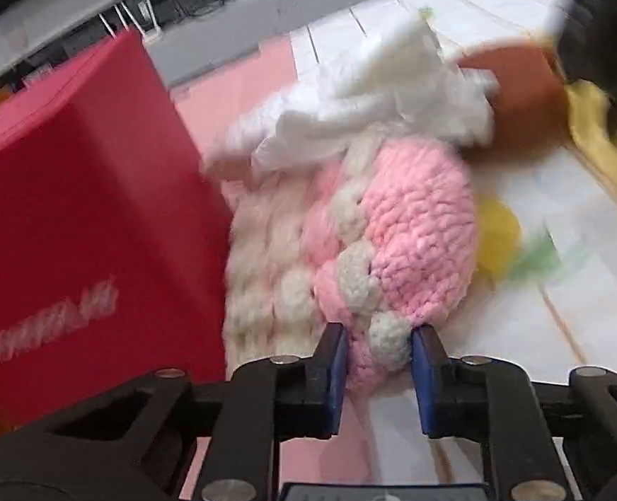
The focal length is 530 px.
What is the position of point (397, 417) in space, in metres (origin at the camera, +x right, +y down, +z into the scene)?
(0.026, 0.052, 0.157)

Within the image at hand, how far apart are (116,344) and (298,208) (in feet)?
0.284

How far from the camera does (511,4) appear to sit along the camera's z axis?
37.9 centimetres

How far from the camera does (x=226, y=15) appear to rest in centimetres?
153.5

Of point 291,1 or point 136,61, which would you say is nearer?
point 136,61

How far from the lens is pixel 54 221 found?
0.510ft

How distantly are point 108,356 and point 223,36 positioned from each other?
157.0 cm

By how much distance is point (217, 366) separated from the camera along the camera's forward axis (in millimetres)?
201

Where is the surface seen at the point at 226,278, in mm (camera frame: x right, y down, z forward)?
(-33, 11, 211)

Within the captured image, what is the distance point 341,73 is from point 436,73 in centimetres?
3.9

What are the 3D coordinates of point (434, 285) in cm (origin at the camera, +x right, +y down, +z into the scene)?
(3.4, 1.0, 14.1)

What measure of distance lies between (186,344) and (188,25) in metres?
1.607

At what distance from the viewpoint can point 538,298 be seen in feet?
0.540

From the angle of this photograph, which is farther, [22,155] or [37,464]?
[22,155]

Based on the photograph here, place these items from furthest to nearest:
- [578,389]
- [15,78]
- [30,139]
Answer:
[15,78], [30,139], [578,389]

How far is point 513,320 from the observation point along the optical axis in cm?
16.4

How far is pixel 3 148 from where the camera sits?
0.456ft

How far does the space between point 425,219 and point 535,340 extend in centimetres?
5.5

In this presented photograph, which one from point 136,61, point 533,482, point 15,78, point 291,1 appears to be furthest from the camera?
point 15,78

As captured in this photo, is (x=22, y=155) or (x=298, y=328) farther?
(x=298, y=328)

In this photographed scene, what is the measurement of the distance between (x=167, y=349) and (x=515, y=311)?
12.6 centimetres

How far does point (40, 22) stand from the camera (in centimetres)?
171.1

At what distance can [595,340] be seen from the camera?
143mm
